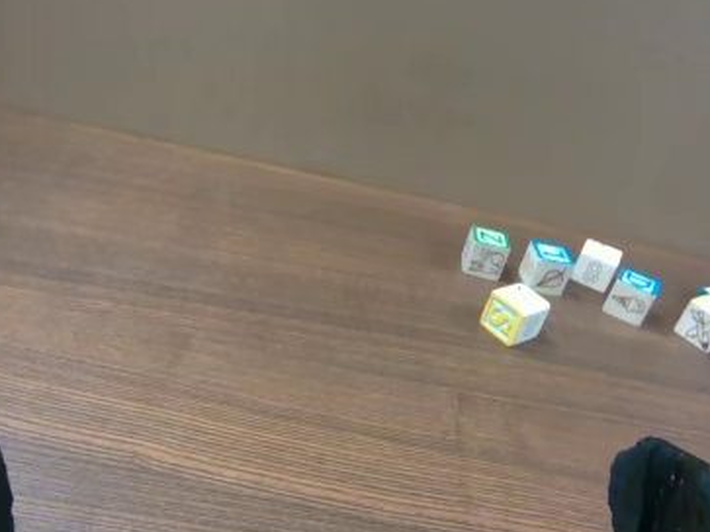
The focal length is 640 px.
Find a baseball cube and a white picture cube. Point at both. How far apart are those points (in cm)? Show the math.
Baseball cube: at (636, 292), depth ≈ 48.4 cm
White picture cube: at (488, 247), depth ≈ 49.8 cm
Difference in the image plane ≈ 11.6 cm
Depth difference = 49.8 - 48.4 = 1.4 cm
Total distance = √(difference in the image plane² + depth difference²) = √(11.6² + 1.4²) = 11.7 cm
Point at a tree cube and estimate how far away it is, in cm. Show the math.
Pixel: (513, 315)
Edges: (491, 298), (539, 332)
Apparent size = √((539 - 491)² + (332 - 298)²) = 59 px
True size ≈ 4.1 cm
Distance from the camera = focal length · true size / apparent size = 640 · 4.1 / 59 = 44.5 cm
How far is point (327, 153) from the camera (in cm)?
61.7
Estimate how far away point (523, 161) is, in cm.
60.5
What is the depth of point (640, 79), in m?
0.56
